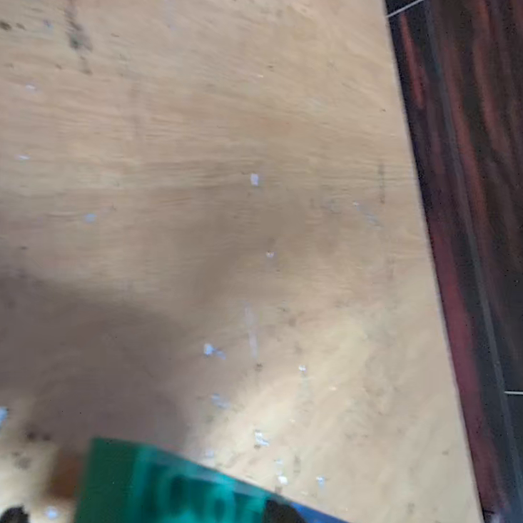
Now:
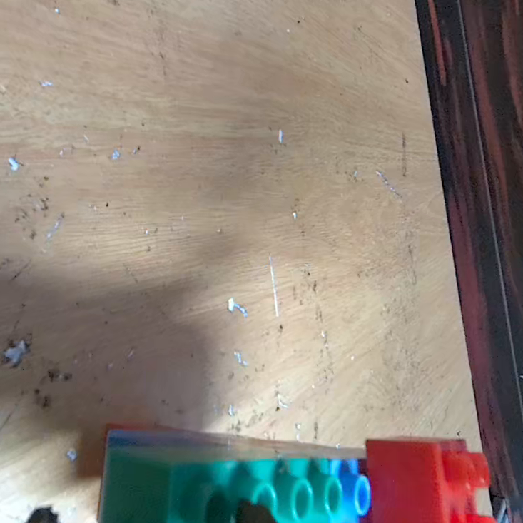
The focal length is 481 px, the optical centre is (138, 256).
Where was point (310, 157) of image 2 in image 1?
[285, 196]
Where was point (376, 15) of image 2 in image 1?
[349, 49]
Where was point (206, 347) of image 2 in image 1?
[184, 394]
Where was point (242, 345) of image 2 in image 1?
[220, 388]
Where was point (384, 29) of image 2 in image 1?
[358, 62]
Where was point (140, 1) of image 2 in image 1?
[112, 67]
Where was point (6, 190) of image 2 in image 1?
out of view
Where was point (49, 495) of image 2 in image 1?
out of view
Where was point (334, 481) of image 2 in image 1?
out of view
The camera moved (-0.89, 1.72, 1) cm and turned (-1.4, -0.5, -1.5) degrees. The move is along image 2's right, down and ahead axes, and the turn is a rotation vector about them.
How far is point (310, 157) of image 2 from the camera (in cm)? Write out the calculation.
Match in image 1: (285, 196)
Lens distortion: small, but non-square pixels can throw off triangulation
Estimated depth ≈ 31.4 cm
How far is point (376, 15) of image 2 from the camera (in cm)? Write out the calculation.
Match in image 1: (349, 49)
Lens distortion: small, but non-square pixels can throw off triangulation
Estimated depth ≈ 44.4 cm
